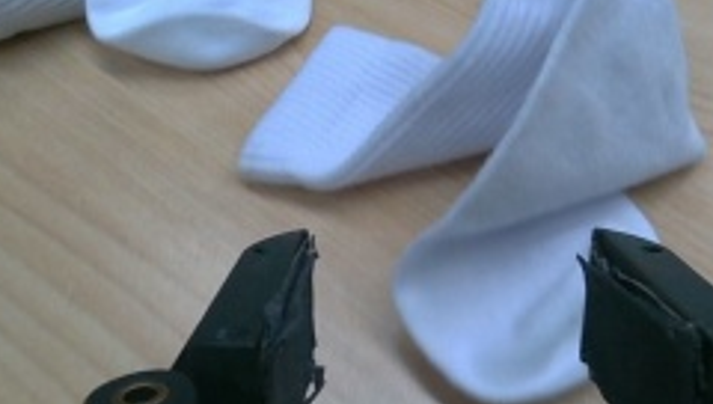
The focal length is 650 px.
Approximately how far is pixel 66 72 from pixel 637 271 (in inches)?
8.65

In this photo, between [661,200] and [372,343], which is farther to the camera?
[661,200]

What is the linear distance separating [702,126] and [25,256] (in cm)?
21.2

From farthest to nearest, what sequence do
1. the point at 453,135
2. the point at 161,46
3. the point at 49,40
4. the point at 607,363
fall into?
the point at 49,40
the point at 161,46
the point at 453,135
the point at 607,363

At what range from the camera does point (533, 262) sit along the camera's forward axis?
0.170 meters

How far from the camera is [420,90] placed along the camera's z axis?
0.174 m

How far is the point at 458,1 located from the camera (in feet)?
0.819

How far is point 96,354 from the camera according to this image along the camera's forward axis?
0.560 ft

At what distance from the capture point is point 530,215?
0.555ft

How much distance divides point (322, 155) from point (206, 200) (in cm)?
3.8

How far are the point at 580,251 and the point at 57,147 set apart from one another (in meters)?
0.169

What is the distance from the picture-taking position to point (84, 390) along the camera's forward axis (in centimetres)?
16.5

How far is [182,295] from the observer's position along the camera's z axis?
0.588 feet

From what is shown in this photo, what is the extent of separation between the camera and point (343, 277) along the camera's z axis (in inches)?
7.02

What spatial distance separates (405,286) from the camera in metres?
0.162

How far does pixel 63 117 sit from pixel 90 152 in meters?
0.022

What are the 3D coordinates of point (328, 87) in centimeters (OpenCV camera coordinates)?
(-0.9, -3.7, 21.7)

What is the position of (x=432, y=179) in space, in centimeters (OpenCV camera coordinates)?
(2.3, -0.7, 19.7)

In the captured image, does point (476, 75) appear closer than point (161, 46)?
Yes

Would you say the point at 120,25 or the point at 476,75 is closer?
the point at 476,75

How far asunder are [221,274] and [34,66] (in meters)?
0.124

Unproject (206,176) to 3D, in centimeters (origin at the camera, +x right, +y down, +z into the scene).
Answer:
(-4.6, -0.8, 20.6)

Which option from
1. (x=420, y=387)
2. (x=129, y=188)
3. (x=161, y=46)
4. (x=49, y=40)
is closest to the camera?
(x=420, y=387)
